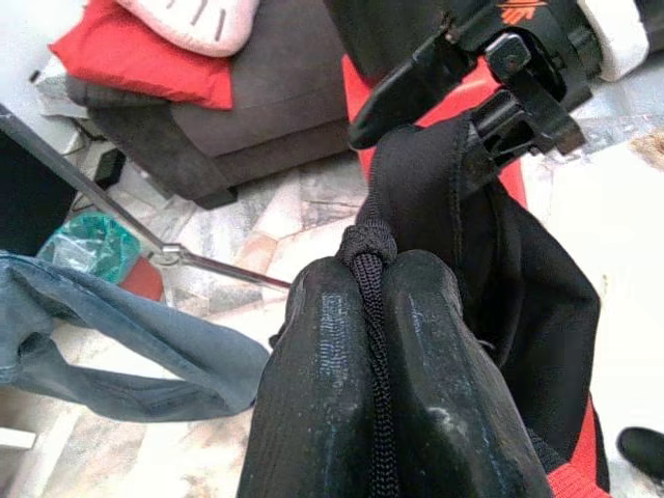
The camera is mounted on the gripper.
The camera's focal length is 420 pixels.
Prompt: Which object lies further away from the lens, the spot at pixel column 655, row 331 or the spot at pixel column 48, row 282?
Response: The spot at pixel column 655, row 331.

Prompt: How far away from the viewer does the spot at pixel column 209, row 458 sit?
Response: Approximately 0.859 m.

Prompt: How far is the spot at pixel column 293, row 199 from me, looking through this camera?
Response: Approximately 1.192 m.

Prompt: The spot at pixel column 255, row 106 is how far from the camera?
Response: Approximately 0.982 m.

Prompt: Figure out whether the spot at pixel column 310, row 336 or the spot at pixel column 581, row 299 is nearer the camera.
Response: The spot at pixel column 310, row 336.

